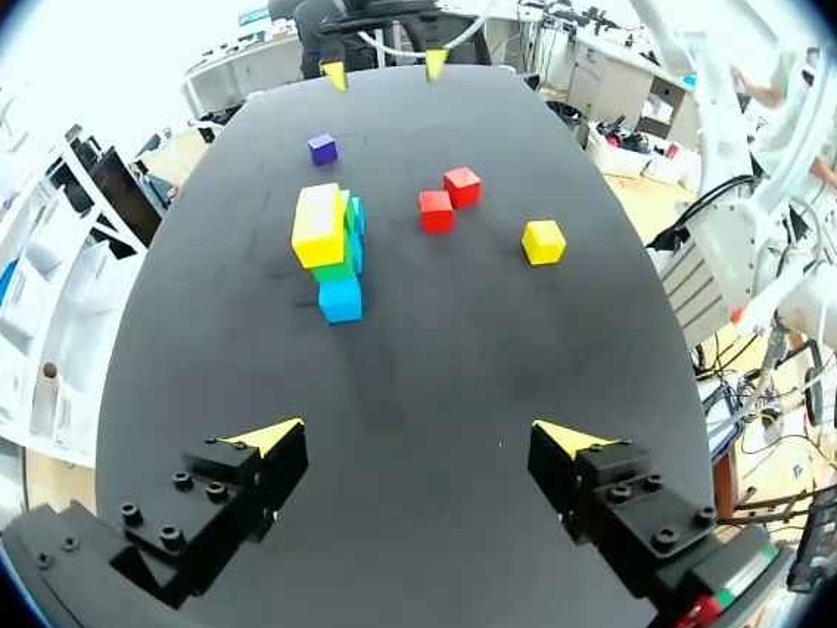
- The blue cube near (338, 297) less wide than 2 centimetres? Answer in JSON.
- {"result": false}
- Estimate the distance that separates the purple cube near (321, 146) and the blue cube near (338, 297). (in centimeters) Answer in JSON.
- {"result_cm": 24.6}
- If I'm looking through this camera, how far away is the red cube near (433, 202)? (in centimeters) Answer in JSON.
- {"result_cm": 28.9}
